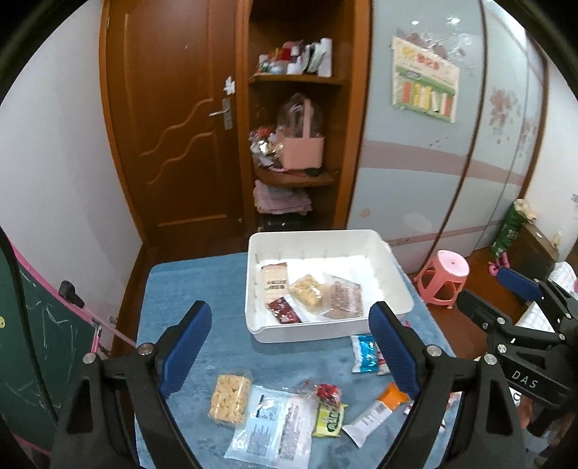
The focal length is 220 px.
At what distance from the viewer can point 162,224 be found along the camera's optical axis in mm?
1442

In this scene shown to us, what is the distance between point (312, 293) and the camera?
17.96 inches

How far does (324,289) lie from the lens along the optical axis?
17.65 inches

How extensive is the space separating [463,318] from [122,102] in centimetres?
257.1

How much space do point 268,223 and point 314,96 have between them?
682mm

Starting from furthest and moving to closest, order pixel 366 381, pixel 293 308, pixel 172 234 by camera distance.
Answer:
pixel 172 234
pixel 293 308
pixel 366 381

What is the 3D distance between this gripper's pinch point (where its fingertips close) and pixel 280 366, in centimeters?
29.6

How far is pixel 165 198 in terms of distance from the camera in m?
1.33

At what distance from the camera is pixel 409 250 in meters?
1.22

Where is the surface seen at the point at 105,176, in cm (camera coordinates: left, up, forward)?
(108.7, 40.3, 94.9)

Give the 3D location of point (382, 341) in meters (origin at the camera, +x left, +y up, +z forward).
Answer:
(-0.046, -0.047, 0.094)

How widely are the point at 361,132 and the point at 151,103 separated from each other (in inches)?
45.13

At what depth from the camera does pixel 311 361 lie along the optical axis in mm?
368

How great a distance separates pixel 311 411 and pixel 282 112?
101.0 centimetres

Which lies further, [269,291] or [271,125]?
[271,125]

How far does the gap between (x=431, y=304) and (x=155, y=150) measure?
6.621 feet

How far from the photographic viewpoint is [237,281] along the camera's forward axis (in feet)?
1.67

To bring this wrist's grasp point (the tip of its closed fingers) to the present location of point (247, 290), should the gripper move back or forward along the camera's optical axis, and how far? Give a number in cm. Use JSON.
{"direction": "forward", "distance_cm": 26.0}

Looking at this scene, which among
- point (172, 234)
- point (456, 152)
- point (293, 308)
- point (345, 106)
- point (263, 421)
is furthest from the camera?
point (172, 234)

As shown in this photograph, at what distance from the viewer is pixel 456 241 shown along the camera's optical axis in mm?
1309

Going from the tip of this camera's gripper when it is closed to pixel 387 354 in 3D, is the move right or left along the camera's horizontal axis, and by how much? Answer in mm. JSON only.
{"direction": "right", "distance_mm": 46}

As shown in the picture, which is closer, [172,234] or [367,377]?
[367,377]

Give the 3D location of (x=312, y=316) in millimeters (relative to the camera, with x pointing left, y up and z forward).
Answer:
(-52, -150, 445)

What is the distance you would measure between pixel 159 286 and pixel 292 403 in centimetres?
40.6

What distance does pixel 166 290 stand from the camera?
1.558 feet

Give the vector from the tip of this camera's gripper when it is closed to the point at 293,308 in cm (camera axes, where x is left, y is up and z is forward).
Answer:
(-1.3, -9.8, 31.3)

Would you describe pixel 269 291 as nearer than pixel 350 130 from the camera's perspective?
Yes
